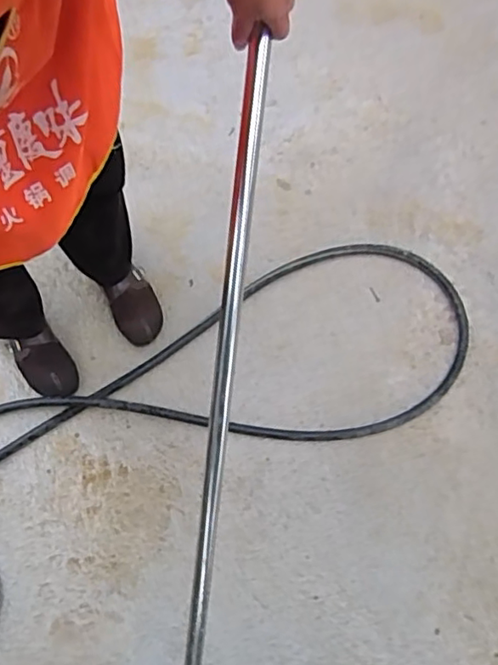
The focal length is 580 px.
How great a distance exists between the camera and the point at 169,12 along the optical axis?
134.9cm

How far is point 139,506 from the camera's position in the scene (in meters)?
0.975

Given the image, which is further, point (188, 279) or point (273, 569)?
point (188, 279)

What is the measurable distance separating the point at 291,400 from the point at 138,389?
0.285m

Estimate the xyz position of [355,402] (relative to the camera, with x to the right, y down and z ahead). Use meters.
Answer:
(0.192, 0.136, 1.092)

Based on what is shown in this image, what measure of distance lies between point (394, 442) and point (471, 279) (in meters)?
0.367

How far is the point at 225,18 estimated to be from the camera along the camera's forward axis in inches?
53.42

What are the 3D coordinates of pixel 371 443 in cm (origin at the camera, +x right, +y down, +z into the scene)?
(21.8, 20.8, 106.6)

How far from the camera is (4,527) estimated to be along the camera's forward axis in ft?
3.085

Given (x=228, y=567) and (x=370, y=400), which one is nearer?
(x=228, y=567)

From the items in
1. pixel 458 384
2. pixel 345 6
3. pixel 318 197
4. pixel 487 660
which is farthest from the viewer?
pixel 345 6

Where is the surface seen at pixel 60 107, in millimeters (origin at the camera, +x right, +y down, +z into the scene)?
(-189, -218, 582)

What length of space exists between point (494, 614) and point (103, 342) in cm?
82.8

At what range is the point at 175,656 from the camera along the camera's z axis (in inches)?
35.23

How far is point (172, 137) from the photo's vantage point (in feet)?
4.128

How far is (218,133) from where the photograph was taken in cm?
127.4

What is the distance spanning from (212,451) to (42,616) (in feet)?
1.558

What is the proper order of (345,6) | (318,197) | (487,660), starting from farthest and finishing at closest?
(345,6) > (318,197) > (487,660)

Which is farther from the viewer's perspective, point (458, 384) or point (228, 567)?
point (458, 384)

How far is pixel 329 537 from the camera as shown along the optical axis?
0.996 meters

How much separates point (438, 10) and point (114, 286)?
970mm

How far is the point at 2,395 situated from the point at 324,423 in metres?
0.597

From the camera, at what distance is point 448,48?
4.594 feet
